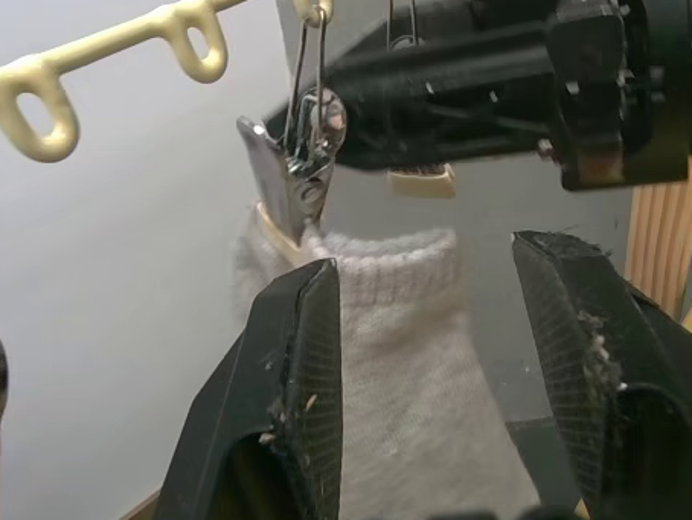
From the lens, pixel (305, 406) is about 7 cm away.
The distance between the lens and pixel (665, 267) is 43 cm.
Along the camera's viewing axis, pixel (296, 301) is 8 cm out.
